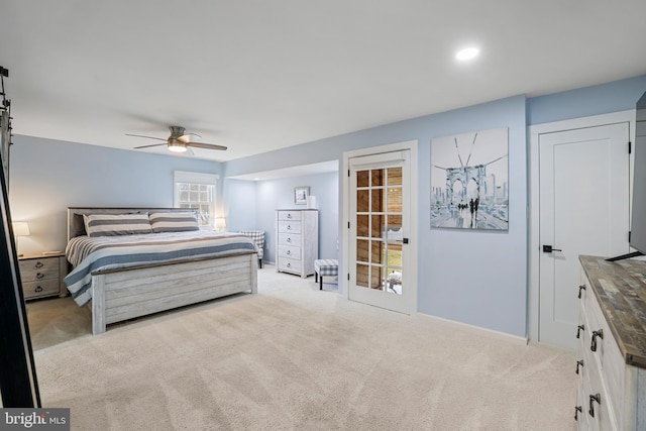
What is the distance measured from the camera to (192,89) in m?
2.61

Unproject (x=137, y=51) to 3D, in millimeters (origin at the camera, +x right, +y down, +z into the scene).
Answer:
(-1302, -1150, 1980)

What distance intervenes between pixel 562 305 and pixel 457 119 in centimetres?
206

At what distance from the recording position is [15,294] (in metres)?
1.35

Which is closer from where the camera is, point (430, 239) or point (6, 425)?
point (6, 425)

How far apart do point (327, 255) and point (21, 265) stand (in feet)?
15.0

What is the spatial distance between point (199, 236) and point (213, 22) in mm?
3029

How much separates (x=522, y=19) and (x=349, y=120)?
2038 millimetres

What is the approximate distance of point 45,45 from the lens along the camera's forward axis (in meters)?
1.88

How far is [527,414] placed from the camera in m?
1.76

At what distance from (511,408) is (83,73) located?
3969 millimetres

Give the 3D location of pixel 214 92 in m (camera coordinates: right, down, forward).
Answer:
(-1.03, -1.17, 2.68)

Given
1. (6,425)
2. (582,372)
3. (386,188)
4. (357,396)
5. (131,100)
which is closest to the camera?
(6,425)

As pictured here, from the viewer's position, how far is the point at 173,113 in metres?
3.27

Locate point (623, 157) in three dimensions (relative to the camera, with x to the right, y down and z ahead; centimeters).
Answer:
(248, -48, 233)

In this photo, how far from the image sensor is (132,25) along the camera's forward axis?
5.57 feet

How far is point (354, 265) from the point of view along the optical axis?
3.97m

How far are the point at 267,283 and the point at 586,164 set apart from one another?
4.41m

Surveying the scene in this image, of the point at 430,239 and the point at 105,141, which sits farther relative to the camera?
the point at 105,141

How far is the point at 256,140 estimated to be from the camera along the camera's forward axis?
14.9ft

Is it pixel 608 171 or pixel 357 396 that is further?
pixel 608 171

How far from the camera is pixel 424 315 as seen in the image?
3283 millimetres

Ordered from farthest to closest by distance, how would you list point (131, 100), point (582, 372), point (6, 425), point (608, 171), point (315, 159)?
1. point (315, 159)
2. point (131, 100)
3. point (608, 171)
4. point (582, 372)
5. point (6, 425)
